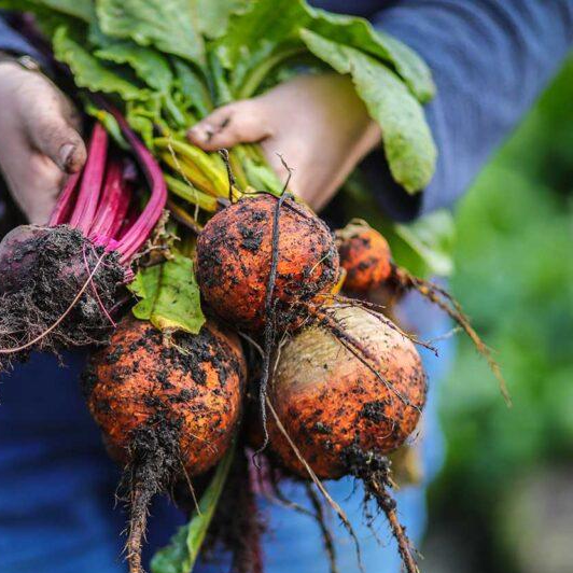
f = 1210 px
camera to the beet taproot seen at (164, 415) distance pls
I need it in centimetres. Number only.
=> 60.5
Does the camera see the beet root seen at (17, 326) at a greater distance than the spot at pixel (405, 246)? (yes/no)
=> No
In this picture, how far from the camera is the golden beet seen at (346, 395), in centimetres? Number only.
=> 61.3
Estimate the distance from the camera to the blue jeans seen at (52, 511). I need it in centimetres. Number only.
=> 85.3
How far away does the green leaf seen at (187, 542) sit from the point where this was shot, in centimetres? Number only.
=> 62.2
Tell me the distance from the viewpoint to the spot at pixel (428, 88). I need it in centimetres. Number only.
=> 69.2
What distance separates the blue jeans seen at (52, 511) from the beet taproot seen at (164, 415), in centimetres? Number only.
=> 27.5
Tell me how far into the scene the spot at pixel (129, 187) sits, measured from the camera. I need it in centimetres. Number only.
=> 68.0
